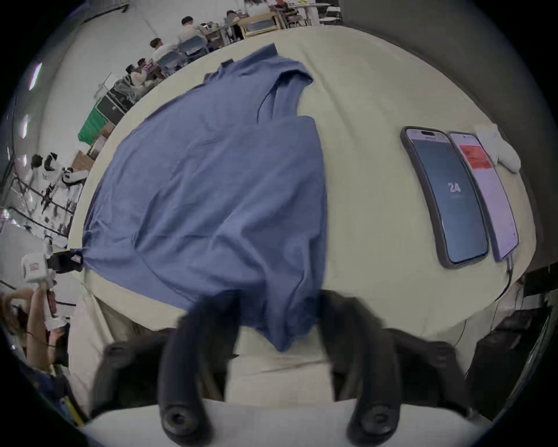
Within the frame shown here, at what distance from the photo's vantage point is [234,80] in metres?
0.246

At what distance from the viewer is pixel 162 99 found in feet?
1.274

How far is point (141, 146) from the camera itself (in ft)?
0.879

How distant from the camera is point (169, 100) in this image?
0.355 m
